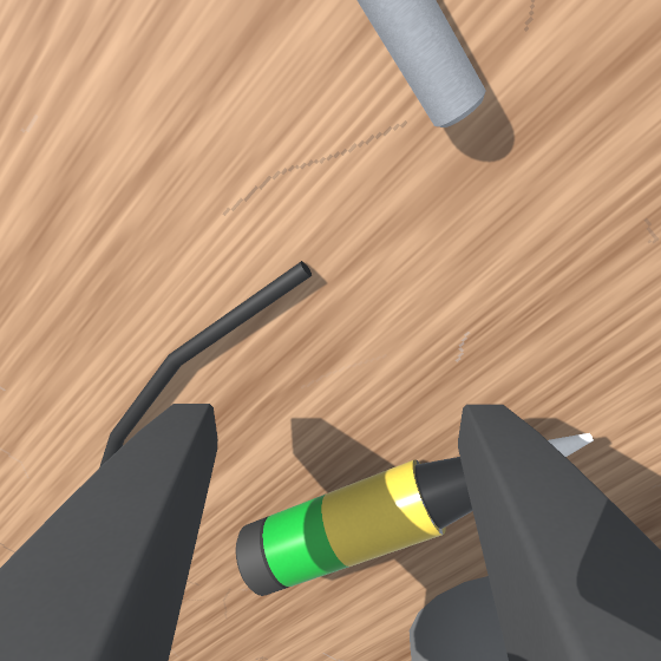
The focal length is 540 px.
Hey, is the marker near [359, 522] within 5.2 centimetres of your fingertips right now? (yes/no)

yes

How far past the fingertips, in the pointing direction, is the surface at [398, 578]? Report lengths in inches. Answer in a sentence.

Only counting the approach direction, the surface at [398, 578] is forward of the fingertip plane by 0.8 inches.

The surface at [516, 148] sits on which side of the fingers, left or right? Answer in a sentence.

For alignment with the surface at [516, 148], the direction of travel is right.

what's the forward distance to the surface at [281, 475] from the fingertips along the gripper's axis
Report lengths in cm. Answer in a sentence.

Along the gripper's pointing direction, the surface at [281, 475] lies ahead of the fingertips by 1.9 centimetres.

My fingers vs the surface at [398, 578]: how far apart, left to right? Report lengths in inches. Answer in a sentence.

The left/right gap between the gripper fingers and the surface at [398, 578] measures 0.7 inches right.

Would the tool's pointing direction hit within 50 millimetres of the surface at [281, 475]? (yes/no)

yes

